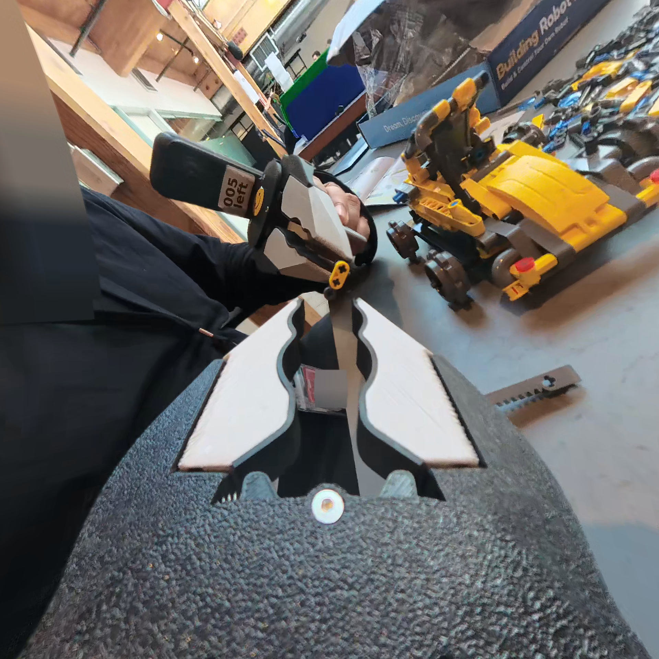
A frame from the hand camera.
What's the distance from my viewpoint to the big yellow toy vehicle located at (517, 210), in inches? I'd estimate 6.0 in.
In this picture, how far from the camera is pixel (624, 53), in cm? Estimated at 23.6 cm.
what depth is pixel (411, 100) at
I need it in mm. It's about 418 mm away.
